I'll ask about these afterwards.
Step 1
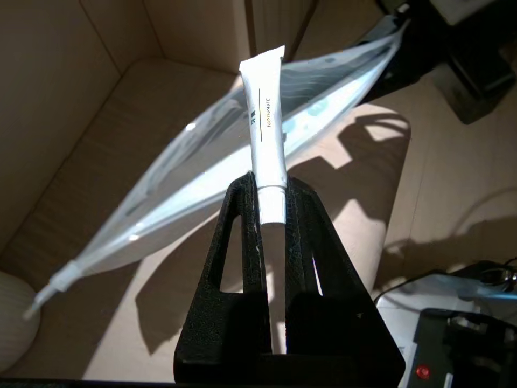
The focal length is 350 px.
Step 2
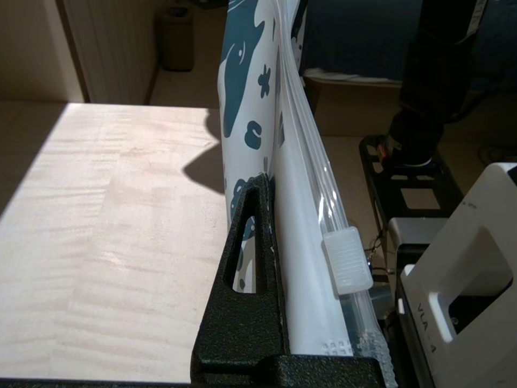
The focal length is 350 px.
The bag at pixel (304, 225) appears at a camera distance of 7.6 centimetres.
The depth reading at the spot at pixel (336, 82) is 131.8 centimetres.
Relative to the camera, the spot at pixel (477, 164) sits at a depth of 161.4 centimetres.
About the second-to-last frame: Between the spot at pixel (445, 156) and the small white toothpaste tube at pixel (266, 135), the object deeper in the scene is the spot at pixel (445, 156).
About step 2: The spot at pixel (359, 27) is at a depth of 120.2 centimetres.
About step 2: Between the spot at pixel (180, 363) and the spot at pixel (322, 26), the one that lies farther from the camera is the spot at pixel (322, 26).
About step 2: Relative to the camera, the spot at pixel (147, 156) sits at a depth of 35.2 centimetres.
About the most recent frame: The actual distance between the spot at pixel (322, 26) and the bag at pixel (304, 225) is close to 128.2 centimetres.
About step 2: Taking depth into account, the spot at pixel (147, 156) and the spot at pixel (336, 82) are 111.1 centimetres apart.
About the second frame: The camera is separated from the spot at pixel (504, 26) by 128.9 centimetres.
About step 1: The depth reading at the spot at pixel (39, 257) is 34.4 centimetres.
